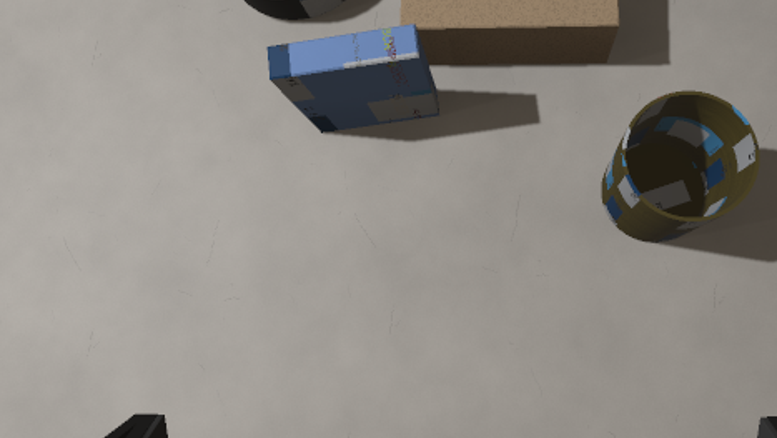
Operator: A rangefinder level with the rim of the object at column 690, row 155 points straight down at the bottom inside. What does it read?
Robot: 75 mm
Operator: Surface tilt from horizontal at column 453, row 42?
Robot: 90°
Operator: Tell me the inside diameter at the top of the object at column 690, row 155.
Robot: 51 mm
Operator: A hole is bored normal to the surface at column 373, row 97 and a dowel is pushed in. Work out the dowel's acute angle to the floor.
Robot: 0°
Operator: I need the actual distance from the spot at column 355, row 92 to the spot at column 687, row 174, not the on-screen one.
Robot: 172 mm
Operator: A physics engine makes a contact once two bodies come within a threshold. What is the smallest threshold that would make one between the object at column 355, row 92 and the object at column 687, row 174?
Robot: 91 mm
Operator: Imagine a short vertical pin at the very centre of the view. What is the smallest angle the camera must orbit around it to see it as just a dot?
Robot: 13°
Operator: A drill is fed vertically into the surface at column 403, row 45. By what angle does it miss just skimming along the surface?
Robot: 90°
